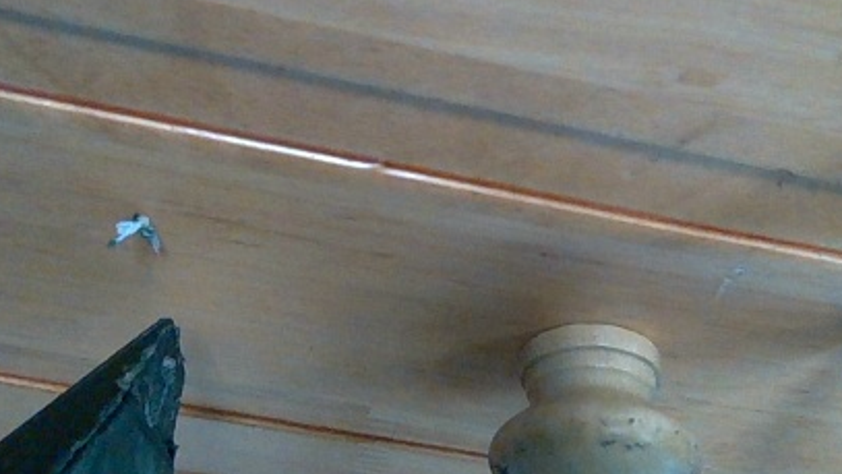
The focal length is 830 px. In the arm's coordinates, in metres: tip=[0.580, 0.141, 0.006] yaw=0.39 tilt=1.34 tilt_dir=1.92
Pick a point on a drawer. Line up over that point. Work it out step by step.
Drawer: pixel (400, 125)
Going straight down, the gripper lands at: (503, 339)
Offset right in the image ≈ -0.017 m
Offset up in the image ≈ 0.004 m
Image right, in the arm's axes = (cos(yaw), sin(yaw)) = (cos(0.39), sin(0.39)) = (0.925, 0.380)
Image up, in the arm's axes = (-sin(yaw), cos(yaw)) = (-0.380, 0.925)
Move = offset right × image right + offset up × image up = -0.017 × (0.925, 0.380) + 0.004 × (-0.380, 0.925) = (-0.017, -0.003) m
Goal = tip + move = (0.580, 0.141) + (-0.017, -0.003) = (0.563, 0.138) m
Distance to move = √((-0.017)² + (-0.003)²) = 0.017 m
Lined up before moving (within 0.02 m)? 0.017 < 0.02, so yes
